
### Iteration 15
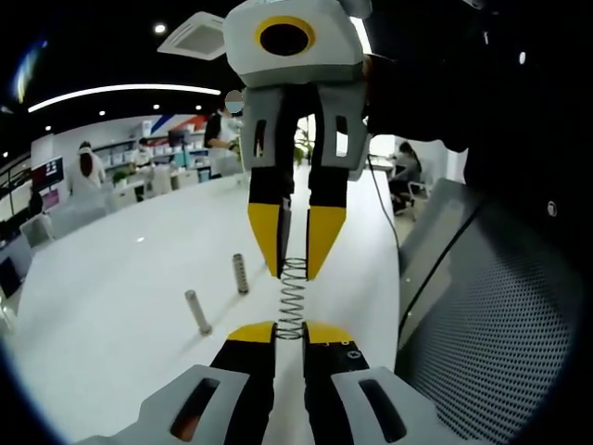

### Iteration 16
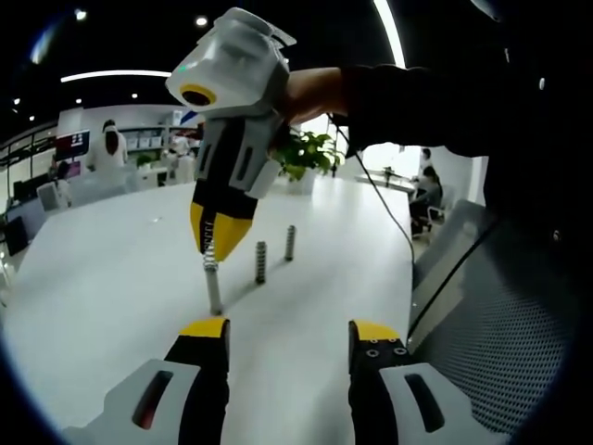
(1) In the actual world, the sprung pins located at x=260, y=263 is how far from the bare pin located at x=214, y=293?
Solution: roughly 0.078m
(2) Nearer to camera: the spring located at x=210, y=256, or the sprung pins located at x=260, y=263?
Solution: the spring
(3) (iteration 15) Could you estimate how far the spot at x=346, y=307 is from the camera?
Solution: roughly 0.224m
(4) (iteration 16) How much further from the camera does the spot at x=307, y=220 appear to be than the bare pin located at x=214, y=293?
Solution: roughly 0.365m
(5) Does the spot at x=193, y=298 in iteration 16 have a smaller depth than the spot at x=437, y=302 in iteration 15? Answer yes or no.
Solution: no
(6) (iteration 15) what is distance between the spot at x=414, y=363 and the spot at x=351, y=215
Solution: roughly 0.442m
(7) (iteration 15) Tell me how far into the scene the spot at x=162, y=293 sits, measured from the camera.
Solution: roughly 0.235m
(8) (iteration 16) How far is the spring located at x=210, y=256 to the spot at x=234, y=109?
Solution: roughly 0.130m
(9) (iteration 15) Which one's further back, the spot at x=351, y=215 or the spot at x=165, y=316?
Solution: the spot at x=351, y=215
